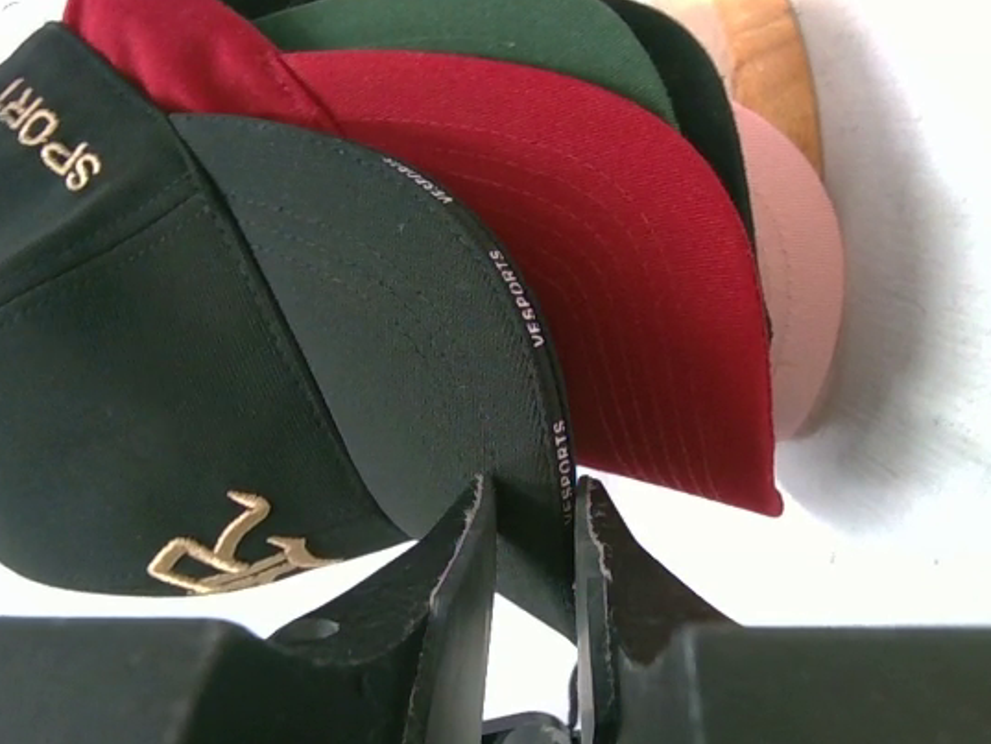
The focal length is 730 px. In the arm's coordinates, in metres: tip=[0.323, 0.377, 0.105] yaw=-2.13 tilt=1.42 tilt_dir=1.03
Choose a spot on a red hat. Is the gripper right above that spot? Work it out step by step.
Red hat: pixel (608, 239)
Where the gripper would land: (540, 495)
Error right in the image ≈ -0.042 m, after correcting for the viewing angle (in raw pixels, the point is right of the landing spot)
Error up in the image ≈ 0.030 m
Image right, in the arm's axes = (cos(yaw), sin(yaw)) = (cos(-2.13), sin(-2.13)) = (-0.531, -0.848)
Image up, in the arm's axes = (-sin(yaw), cos(yaw)) = (0.848, -0.531)
Move = error right × image right + error up × image up = -0.042 × (-0.531, -0.848) + 0.030 × (0.848, -0.531) = (0.048, 0.020) m
Target = tip + move = (0.323, 0.377) + (0.048, 0.020) = (0.371, 0.397) m
Distance to move = √(0.048² + 0.020²) = 0.052 m
Lined up (within 0.02 m)? 0.052 ≥ 0.02, so no
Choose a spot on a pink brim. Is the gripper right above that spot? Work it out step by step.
Pink brim: pixel (801, 276)
Where the gripper would land: (540, 495)
Error right in the image ≈ -0.060 m, after correcting for the viewing angle (in raw pixels, the point is right of the landing spot)
Error up in the image ≈ -0.001 m
Image right, in the arm's axes = (cos(yaw), sin(yaw)) = (cos(-2.13), sin(-2.13)) = (-0.531, -0.848)
Image up, in the arm's axes = (-sin(yaw), cos(yaw)) = (0.848, -0.531)
Move = error right × image right + error up × image up = -0.060 × (-0.531, -0.848) + (-0.001) × (0.848, -0.531) = (0.031, 0.051) m
Target = tip + move = (0.323, 0.377) + (0.031, 0.051) = (0.354, 0.428) m
Distance to move = √(0.031² + 0.051²) = 0.060 m
Lined up (within 0.02 m)? 0.060 ≥ 0.02, so no
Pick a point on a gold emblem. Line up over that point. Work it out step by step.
Gold emblem: pixel (226, 556)
Where the gripper would land: (540, 495)
Error right in the image ≈ -0.026 m
Error up in the image ≈ -0.054 m
Image right, in the arm's axes = (cos(yaw), sin(yaw)) = (cos(-2.13), sin(-2.13)) = (-0.531, -0.848)
Image up, in the arm's axes = (-sin(yaw), cos(yaw)) = (0.848, -0.531)
Move = error right × image right + error up × image up = -0.026 × (-0.531, -0.848) + (-0.054) × (0.848, -0.531) = (-0.032, 0.051) m
Target = tip + move = (0.323, 0.377) + (-0.032, 0.051) = (0.291, 0.428) m
Distance to move = √((-0.032)² + 0.051²) = 0.060 m
Lined up already (within 0.02 m)? 0.060 ≥ 0.02, so no
